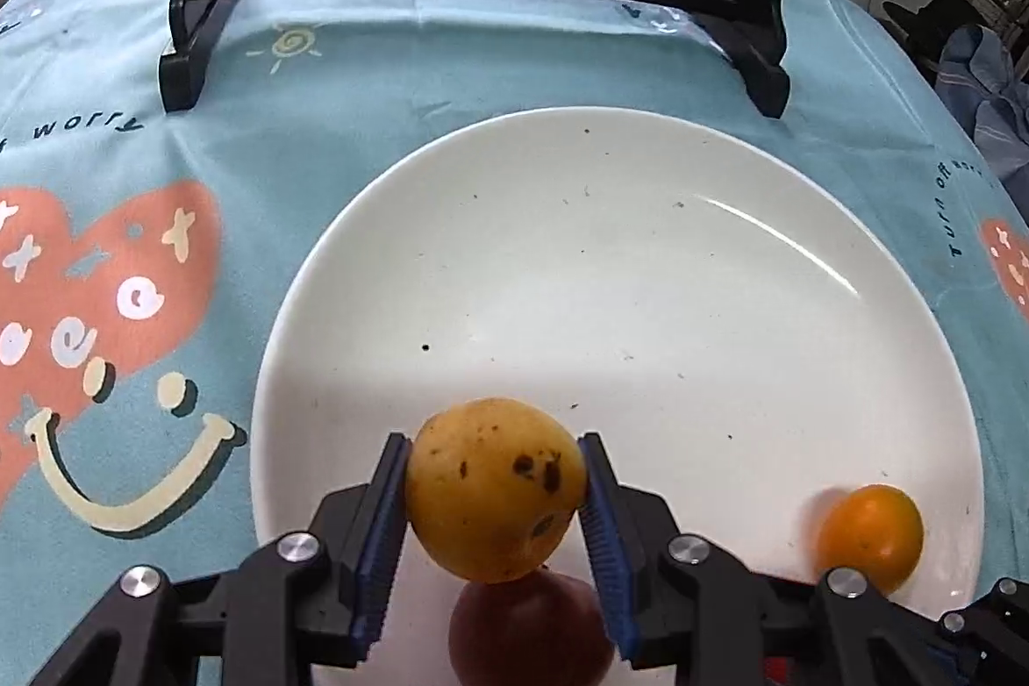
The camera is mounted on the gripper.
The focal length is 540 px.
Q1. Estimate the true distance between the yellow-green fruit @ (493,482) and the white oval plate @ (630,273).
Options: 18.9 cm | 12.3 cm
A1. 12.3 cm

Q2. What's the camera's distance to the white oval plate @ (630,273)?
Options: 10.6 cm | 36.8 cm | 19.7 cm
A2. 19.7 cm

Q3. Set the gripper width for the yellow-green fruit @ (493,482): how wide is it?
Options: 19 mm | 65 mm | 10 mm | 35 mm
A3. 35 mm

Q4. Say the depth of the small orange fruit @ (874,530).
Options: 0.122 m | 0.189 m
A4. 0.122 m

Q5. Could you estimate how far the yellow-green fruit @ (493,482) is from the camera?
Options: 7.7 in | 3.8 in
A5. 3.8 in

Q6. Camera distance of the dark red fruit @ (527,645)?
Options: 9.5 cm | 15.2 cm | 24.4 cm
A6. 9.5 cm

